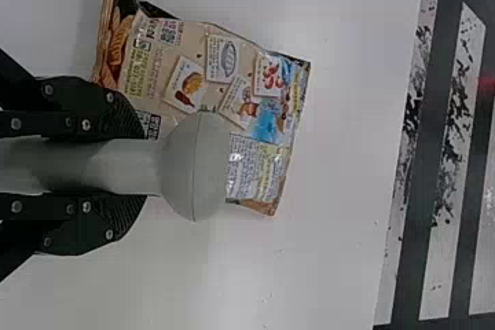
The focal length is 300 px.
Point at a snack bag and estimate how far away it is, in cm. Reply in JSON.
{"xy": [183, 66], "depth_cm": 23.9}
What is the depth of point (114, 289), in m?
0.261
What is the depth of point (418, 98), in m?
1.873
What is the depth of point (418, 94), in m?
1.871
